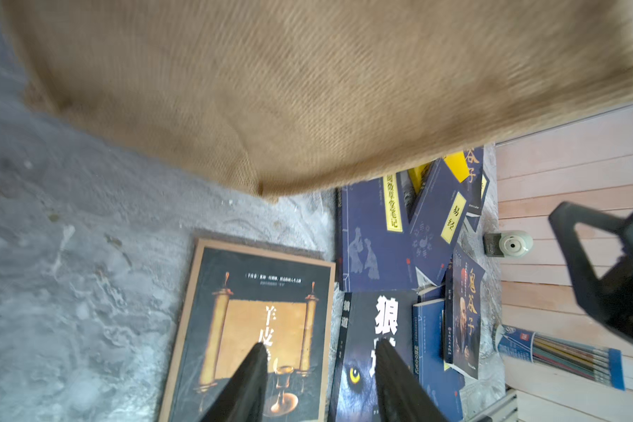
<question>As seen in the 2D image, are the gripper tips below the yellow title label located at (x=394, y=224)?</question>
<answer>Yes.</answer>
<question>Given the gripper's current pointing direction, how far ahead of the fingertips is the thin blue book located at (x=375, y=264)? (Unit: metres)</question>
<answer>Around 0.187 metres forward.</answer>
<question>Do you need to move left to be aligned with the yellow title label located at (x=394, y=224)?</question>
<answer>no</answer>
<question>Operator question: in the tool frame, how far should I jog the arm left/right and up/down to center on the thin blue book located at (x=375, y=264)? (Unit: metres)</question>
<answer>You'd move 0.071 metres right and 0.106 metres down.</answer>
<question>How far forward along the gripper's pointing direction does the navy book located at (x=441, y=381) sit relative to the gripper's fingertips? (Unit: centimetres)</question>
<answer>Something like 16.6 centimetres.</answer>
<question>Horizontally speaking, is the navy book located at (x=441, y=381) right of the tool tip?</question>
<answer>yes</answer>
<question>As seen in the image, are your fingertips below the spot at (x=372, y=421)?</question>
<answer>No.</answer>
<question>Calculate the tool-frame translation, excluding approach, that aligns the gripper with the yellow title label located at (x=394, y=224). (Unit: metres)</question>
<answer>Shift 0.108 metres right and 0.081 metres down.</answer>
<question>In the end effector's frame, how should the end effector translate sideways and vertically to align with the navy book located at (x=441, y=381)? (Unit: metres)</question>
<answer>It's 0.195 metres right and 0.311 metres down in the gripper's frame.</answer>
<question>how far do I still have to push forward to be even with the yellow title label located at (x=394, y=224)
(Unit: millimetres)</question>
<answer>243 millimetres more.</answer>
